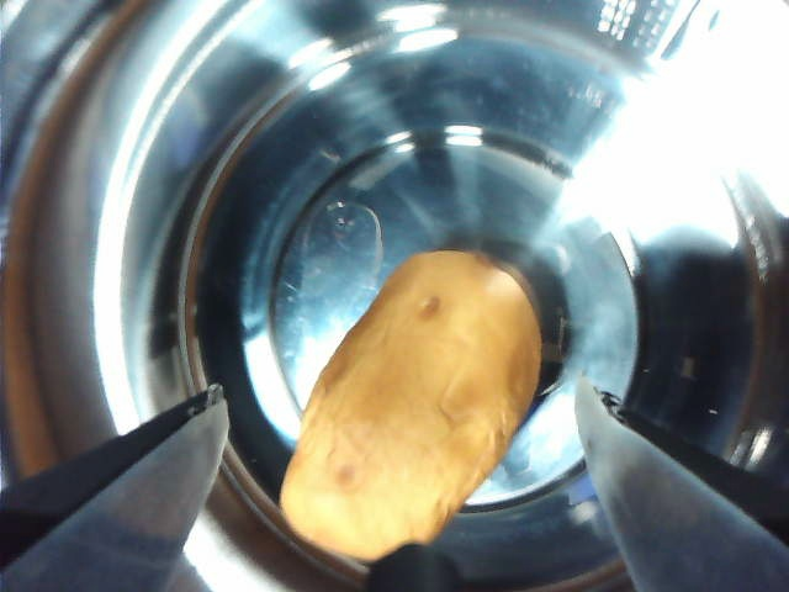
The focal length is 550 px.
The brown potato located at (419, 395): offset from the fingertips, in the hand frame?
0.4 cm right; 0.2 cm up; 0.0 cm forward

